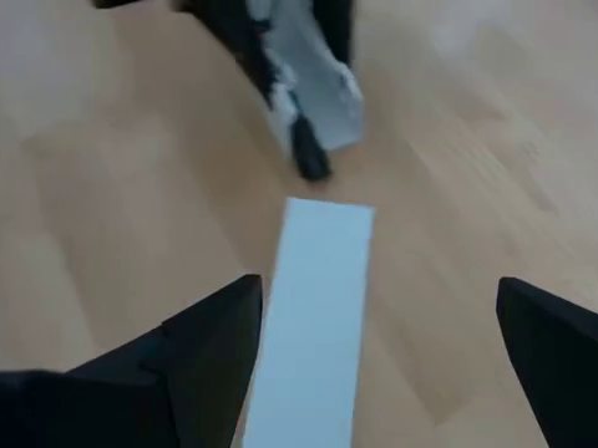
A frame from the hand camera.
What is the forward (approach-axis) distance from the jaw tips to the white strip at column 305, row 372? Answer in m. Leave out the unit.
0.072
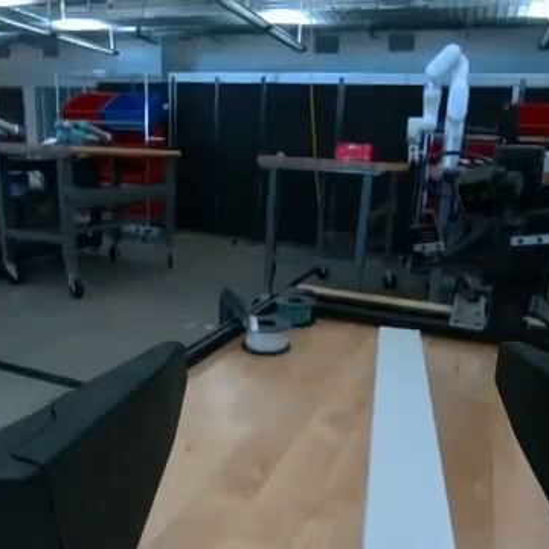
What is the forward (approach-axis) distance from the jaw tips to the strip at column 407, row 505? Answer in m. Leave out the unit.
0.169
